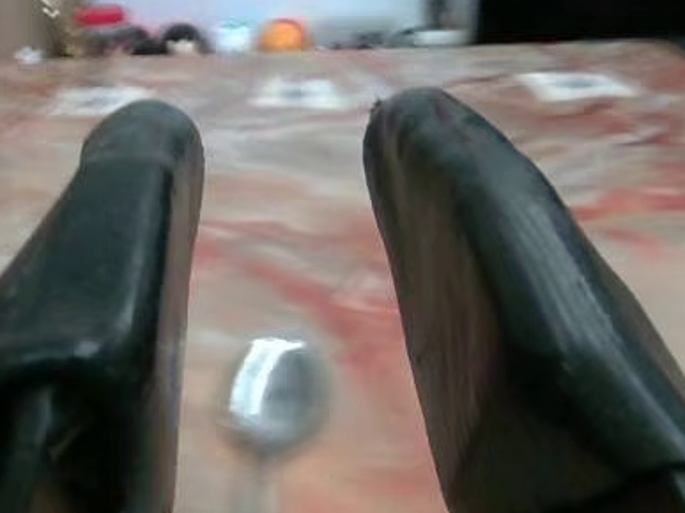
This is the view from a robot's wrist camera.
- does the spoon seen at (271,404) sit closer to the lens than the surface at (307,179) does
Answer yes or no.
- yes
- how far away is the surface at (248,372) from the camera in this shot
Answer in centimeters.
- 29.3 cm
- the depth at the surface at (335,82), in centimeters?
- 77.3 cm
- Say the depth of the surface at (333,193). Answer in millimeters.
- 488 mm
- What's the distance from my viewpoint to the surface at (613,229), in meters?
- 0.442 m
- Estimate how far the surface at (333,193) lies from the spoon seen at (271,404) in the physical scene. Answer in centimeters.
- 23.7 cm
